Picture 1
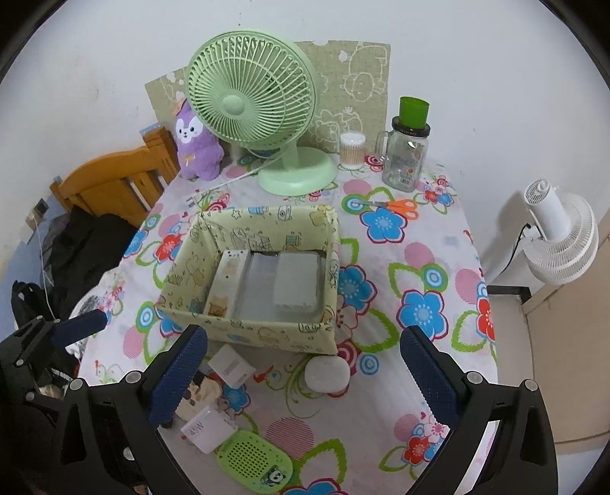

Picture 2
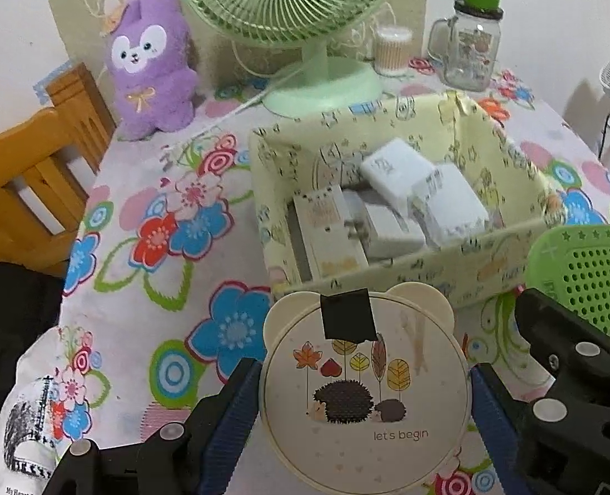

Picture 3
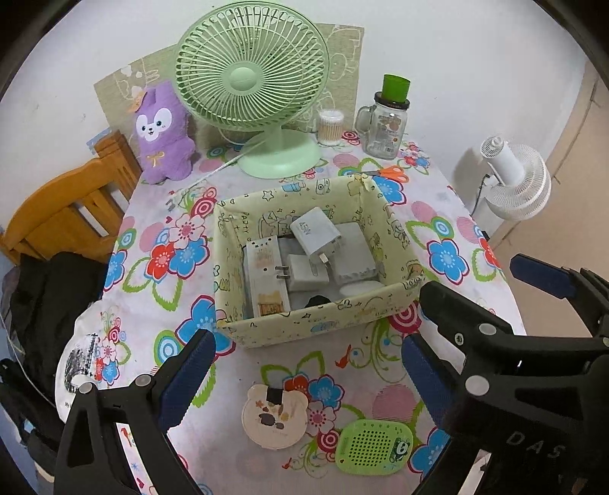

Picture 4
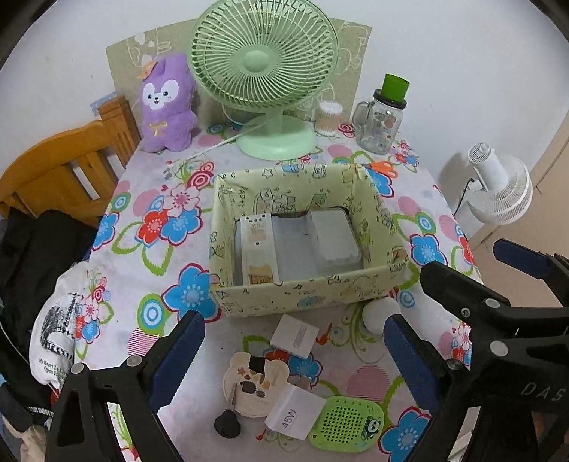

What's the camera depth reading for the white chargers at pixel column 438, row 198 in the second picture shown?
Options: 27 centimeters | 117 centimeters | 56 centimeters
27 centimeters

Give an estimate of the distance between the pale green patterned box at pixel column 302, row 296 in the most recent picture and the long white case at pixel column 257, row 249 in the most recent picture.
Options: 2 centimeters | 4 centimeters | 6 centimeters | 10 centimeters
10 centimeters

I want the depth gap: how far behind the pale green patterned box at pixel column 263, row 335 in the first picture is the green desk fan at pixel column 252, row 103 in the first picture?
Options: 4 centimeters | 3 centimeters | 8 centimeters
4 centimeters

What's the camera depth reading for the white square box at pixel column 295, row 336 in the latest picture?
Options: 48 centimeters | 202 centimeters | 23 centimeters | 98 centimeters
23 centimeters

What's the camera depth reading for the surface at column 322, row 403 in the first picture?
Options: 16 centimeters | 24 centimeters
24 centimeters

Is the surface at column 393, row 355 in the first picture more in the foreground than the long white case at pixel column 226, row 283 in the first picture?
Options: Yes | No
Yes

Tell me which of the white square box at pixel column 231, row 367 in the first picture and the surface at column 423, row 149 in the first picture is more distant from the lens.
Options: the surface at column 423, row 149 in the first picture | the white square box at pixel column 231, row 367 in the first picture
the surface at column 423, row 149 in the first picture

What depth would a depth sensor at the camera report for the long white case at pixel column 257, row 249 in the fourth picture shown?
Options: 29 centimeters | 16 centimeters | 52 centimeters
29 centimeters

